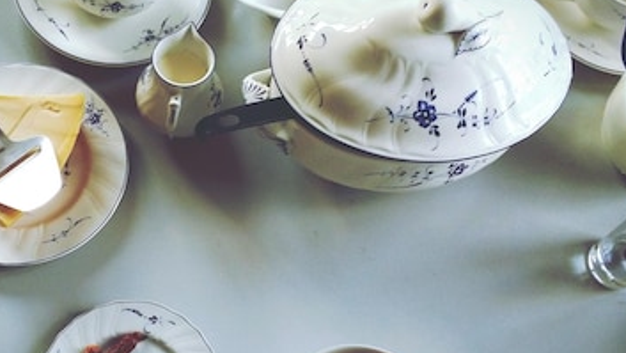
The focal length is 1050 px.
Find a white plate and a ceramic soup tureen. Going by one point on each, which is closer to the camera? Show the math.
White plate: at (41, 224), depth: about 92.9 cm
Ceramic soup tureen: at (406, 75), depth: about 78.9 cm
Comparison: 78.9 < 92.9
Answer: ceramic soup tureen
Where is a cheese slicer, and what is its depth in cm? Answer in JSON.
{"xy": [6, 156], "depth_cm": 92.0}
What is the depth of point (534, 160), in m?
1.01
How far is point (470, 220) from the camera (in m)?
0.98
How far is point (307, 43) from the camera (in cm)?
81.8
